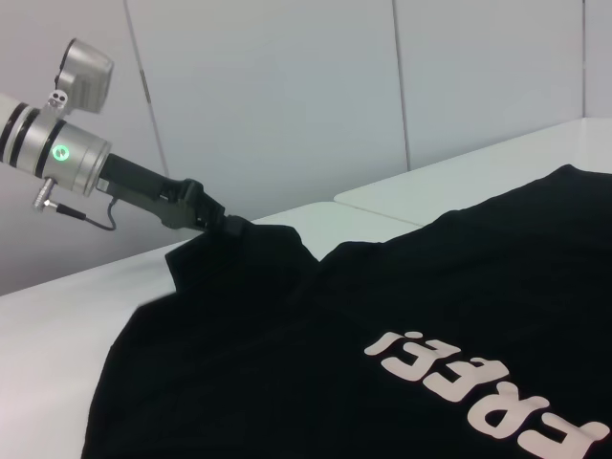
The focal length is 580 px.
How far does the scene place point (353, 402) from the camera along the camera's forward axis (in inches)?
14.71

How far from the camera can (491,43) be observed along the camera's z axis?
3.183 feet

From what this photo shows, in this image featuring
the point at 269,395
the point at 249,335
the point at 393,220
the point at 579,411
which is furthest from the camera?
the point at 393,220

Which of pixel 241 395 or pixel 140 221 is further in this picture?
pixel 140 221

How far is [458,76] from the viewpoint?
3.165 ft

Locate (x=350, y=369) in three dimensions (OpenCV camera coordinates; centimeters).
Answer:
(2.7, 9.8, 40.9)

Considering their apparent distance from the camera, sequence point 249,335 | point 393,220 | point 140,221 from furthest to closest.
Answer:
point 140,221 > point 393,220 > point 249,335

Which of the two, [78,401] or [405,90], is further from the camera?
[405,90]

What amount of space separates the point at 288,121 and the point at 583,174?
41.5 cm

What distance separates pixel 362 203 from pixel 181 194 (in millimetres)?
317

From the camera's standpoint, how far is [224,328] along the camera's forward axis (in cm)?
49.3

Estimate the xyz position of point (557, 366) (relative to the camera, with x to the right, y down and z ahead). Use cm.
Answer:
(15.9, 8.8, 37.8)

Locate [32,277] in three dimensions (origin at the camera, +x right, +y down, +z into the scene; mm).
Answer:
(-380, 63, 796)

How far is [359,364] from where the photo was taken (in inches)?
16.33

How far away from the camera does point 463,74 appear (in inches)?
38.03

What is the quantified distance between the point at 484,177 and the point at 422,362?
48.8 cm

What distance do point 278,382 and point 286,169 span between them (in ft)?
1.749

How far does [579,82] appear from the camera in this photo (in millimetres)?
1057

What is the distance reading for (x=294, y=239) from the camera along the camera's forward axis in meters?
0.574

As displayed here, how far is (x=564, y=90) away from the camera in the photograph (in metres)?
1.049

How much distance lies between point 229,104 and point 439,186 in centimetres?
32.5

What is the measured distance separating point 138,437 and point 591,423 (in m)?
0.269

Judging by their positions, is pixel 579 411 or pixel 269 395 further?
pixel 269 395
